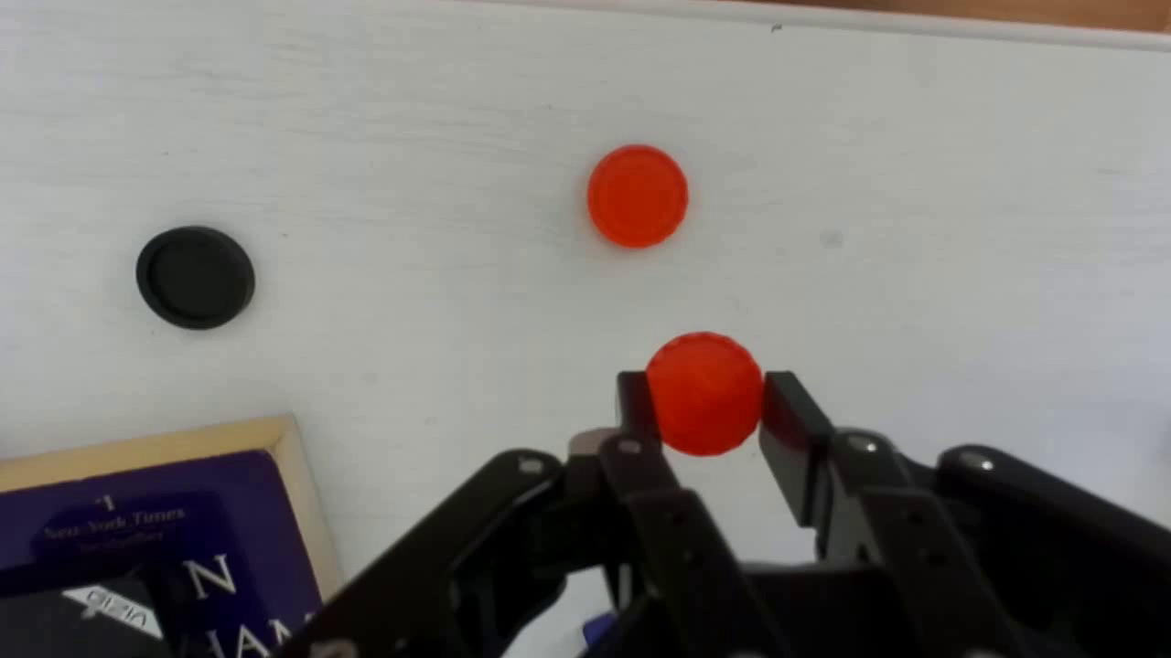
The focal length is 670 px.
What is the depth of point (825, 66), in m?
0.207
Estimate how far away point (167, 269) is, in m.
0.201
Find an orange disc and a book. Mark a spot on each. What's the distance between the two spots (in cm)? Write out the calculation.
Orange disc: at (636, 181), depth: about 20.7 cm
Book: at (188, 504), depth: about 20.0 cm
Offset in the image plane: about 16.6 cm
Depth offset = 20.7 - 20.0 = 0.7 cm
Total distance = sqrt(offset in the image plane^2 + depth offset^2) = sqrt(16.6^2 + 0.7^2) = 16.6 cm
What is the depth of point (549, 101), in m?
0.202
